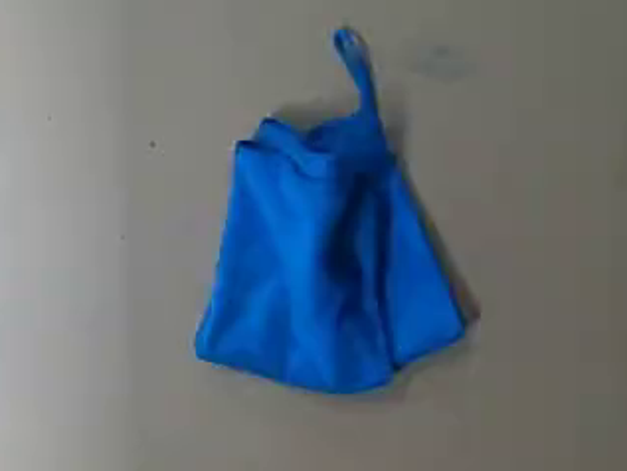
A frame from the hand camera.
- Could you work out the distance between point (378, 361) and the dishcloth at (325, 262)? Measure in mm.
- 69 millimeters
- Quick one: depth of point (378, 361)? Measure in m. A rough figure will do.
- 0.45 meters
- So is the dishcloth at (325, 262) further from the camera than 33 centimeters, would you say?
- yes
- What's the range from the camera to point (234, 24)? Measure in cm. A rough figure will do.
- 43 centimeters
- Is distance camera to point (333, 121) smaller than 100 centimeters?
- yes
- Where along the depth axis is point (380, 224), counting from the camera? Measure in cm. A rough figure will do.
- 45 centimeters
